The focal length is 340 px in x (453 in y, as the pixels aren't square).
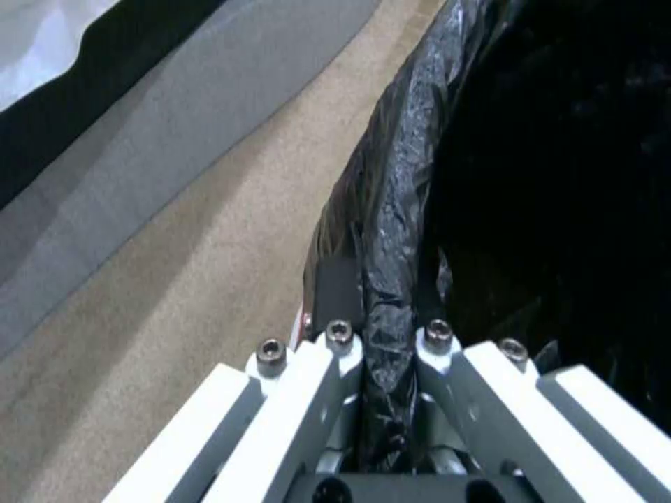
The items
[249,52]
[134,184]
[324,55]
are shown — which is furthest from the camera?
[324,55]

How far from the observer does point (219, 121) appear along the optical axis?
1.826 ft

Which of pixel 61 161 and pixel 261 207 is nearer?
pixel 61 161

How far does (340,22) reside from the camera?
27.68 inches

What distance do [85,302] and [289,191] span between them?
1.054ft

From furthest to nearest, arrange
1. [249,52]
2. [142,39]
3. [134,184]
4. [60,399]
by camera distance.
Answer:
[249,52], [134,184], [60,399], [142,39]

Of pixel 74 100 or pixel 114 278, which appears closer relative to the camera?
pixel 74 100

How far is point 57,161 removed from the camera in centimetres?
37.6

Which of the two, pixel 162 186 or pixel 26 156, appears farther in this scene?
pixel 162 186

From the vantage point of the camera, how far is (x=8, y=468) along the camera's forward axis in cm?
37.7

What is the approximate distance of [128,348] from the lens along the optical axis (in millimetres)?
449

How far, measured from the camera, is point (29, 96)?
0.273 m

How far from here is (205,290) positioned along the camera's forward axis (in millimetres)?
492

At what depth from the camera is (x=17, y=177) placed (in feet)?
1.003

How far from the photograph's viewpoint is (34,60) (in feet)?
0.835

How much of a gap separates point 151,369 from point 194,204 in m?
0.210

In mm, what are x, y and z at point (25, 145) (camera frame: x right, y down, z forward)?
(-275, -69, 297)

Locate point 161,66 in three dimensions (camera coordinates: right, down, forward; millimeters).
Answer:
(-222, -176, 431)

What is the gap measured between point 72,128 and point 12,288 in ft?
0.596

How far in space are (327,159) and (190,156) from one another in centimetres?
23.1

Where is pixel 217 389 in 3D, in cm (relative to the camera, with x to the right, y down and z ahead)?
(-2.7, 2.4, 7.6)

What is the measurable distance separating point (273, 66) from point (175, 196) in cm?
23.9

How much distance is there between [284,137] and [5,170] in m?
0.408
